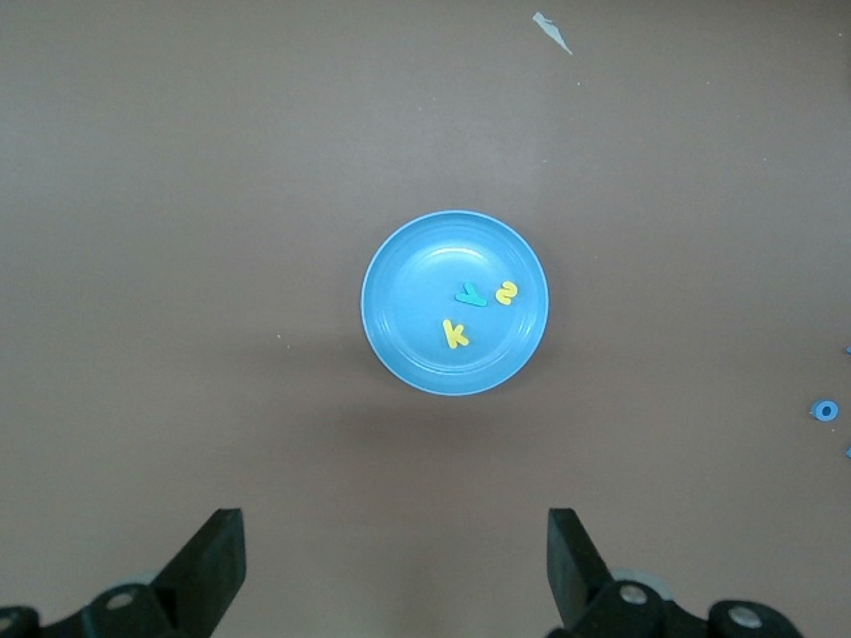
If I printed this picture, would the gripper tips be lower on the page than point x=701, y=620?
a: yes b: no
b
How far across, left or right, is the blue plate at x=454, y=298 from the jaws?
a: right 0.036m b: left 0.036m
a
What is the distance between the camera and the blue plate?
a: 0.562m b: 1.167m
a
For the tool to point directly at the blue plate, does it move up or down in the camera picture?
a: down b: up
b
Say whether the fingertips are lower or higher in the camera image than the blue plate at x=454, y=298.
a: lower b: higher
a
